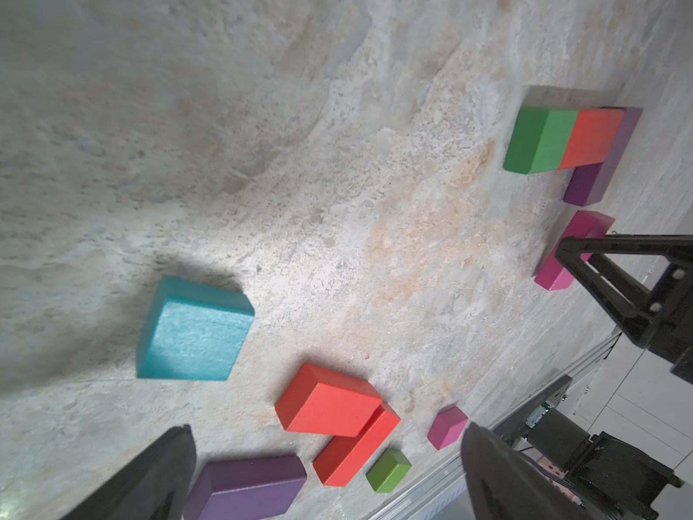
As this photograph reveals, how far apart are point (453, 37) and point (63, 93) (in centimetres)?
12.9

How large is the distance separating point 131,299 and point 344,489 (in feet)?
0.739

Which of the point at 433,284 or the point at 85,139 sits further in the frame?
the point at 433,284

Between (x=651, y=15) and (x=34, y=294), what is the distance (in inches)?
13.01

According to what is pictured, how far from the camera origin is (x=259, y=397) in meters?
0.138

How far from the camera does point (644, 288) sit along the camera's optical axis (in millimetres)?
216

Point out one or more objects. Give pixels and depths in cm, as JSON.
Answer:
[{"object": "teal block", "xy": [194, 330], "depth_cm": 9.0}]

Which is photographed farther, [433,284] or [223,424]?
[433,284]

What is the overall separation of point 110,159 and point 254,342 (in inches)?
3.15

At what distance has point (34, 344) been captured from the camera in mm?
79

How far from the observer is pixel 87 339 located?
8.7 centimetres

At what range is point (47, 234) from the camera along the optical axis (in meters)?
0.073

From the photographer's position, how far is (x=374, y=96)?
0.111 meters

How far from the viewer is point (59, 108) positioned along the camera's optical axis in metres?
0.066

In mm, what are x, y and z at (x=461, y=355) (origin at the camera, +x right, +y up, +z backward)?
(96, -76, -249)

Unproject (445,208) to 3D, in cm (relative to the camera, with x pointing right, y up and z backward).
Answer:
(5.3, 2.5, -16.0)

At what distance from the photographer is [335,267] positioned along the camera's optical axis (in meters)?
0.133

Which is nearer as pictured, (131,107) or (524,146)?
(131,107)
